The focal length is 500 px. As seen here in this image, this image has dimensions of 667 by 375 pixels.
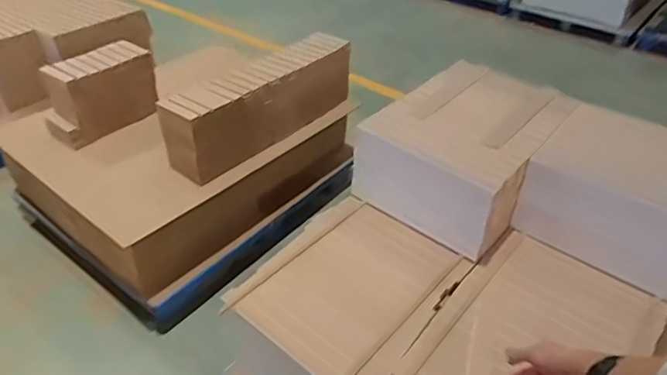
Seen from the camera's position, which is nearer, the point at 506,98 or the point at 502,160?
the point at 502,160

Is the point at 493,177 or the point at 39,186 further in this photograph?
the point at 39,186

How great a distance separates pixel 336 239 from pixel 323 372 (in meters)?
0.394

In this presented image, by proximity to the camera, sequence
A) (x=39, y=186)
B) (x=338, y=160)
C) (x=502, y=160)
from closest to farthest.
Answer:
(x=502, y=160)
(x=39, y=186)
(x=338, y=160)

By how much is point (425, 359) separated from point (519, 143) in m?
0.609

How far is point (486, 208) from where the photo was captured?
1223 mm

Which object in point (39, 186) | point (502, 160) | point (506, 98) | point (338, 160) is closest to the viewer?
point (502, 160)

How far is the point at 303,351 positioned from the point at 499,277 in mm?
517

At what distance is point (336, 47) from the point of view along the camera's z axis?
6.255ft

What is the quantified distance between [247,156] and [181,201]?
29.7cm

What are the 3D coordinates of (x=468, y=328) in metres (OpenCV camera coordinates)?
(0.313, 0.325, 1.147)

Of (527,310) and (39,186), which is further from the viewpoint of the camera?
(39,186)

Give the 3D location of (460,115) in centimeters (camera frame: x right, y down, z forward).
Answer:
(35.1, -19.9, 137.5)

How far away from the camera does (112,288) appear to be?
5.864ft

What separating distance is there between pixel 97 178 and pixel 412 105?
39.63 inches

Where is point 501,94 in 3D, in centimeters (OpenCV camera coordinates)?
(49.3, -27.3, 145.0)

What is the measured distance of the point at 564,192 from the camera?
130.5 centimetres

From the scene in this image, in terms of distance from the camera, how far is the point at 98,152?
1649mm

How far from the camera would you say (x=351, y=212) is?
1.427m

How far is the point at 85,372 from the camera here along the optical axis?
4.378ft

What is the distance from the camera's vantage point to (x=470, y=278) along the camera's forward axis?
124.1cm

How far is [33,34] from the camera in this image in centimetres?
234.4

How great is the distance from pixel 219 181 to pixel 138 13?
1.275m
